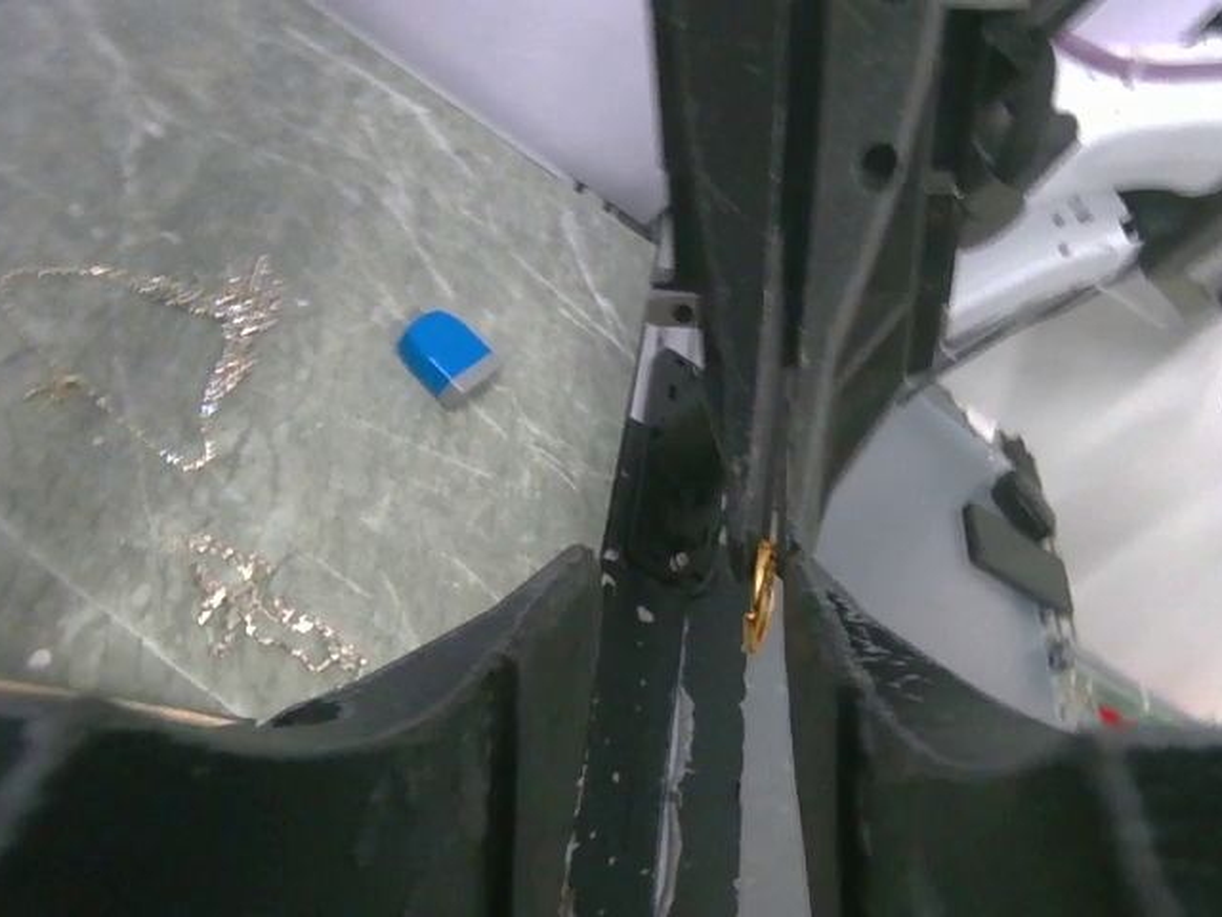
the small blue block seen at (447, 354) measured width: 52mm.
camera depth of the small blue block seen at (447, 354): 480mm.
